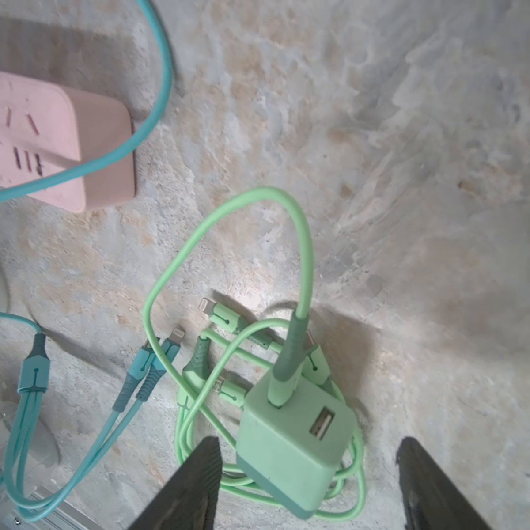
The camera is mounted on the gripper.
the green charger adapter depth (from camera): 10.6 cm
hand lateral shift for the green charger adapter: Left 0.5 cm
